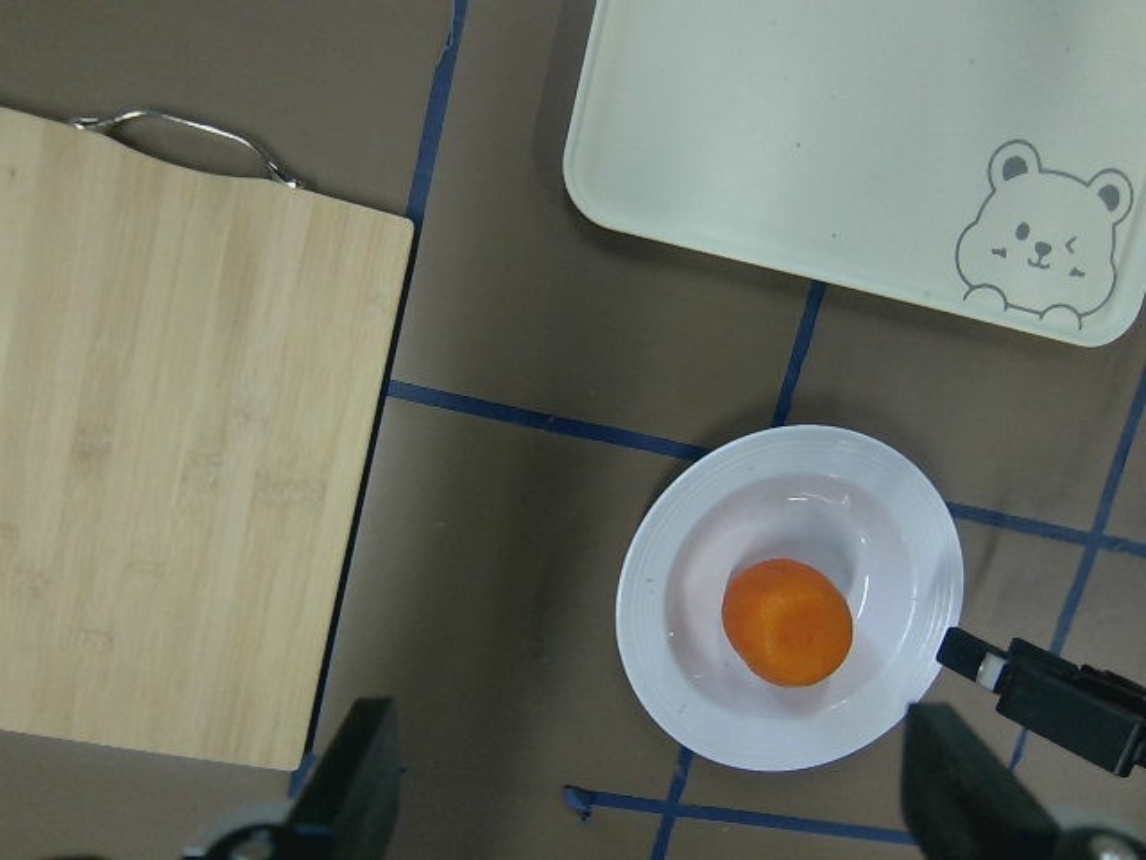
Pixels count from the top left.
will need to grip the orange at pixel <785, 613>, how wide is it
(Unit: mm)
Probably around 70 mm.

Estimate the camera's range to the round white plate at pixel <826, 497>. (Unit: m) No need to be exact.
It's roughly 0.52 m from the lens.

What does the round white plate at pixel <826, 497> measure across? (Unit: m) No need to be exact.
0.22 m wide.

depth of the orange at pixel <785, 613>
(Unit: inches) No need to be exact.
I'd say 19 in.

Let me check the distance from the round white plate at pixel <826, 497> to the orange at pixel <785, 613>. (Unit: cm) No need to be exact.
Straight line: 9 cm.

